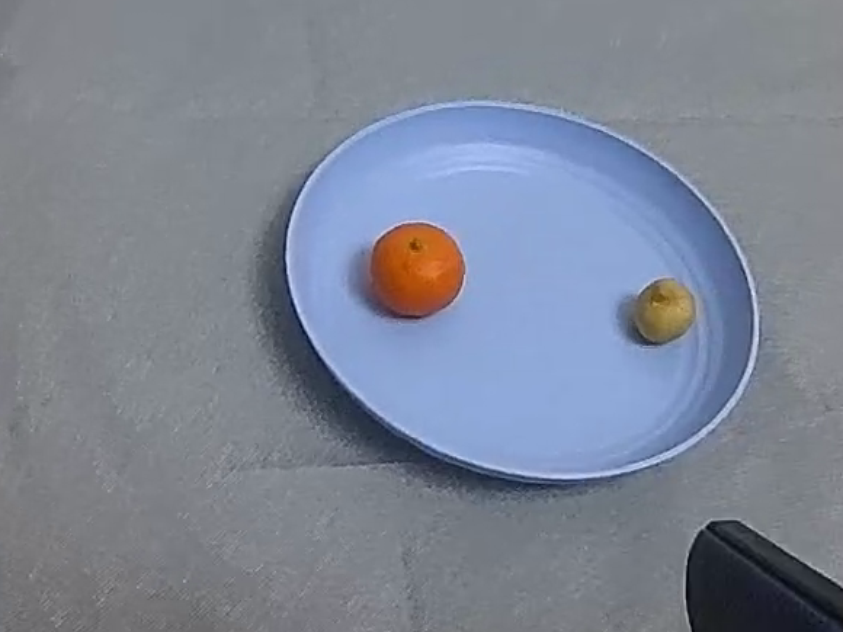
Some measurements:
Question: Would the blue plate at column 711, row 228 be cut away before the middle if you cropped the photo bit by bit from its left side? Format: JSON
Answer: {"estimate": "no"}

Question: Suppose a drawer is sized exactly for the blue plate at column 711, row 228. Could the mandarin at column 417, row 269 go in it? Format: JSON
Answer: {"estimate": "yes"}

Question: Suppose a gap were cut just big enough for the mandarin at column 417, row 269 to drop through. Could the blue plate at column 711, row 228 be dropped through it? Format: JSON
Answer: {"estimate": "no"}

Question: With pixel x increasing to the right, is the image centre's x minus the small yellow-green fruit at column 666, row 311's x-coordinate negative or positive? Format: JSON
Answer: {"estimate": "negative"}

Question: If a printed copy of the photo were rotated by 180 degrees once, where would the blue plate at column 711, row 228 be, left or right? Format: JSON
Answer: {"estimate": "left"}

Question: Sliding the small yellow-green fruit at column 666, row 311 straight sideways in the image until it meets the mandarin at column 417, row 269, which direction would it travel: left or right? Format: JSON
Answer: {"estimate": "left"}

